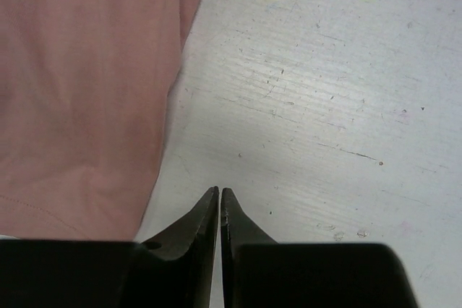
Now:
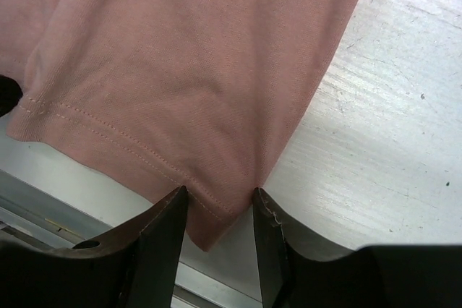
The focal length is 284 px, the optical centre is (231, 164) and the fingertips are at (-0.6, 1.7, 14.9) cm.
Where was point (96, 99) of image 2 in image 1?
[3, 183]
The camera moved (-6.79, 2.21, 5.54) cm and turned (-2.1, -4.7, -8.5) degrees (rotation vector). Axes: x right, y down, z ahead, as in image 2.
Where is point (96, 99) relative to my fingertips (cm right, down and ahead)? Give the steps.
In image 1: (3, 183)
Lens distortion: small
With the camera's turn undone = (3, 183) rotated by (2.1, 4.7, 8.5) degrees = (39, 142)
Parallax in x = 39 - 96 = -57 px
Pixels from centre = 39 - 231 = -192 px
Depth = (focal length · move right - pixels from centre · move ahead) / parallax = (284 · (-6.79) - (-192) · 5.54) / (-57) = (-1928.36 - (-1063.68)) / (-57) = -864.68 / (-57) = 15.2 cm
Right of the camera = (x - centre x) · depth / focal length = (96 - 231) · 15.2 / 284 = -7.2 cm
Down from the camera = (y - centre y) · depth / focal length = (99 - 164) · 15.2 / 284 = -3.5 cm
From the fingertips = (right, down, depth) - fingertips = (-7.2, -3.5, 15.2) - (-0.6, 1.7, 14.9) = (-6.6, -5.2, 0.3) cm
Between the fingers? no
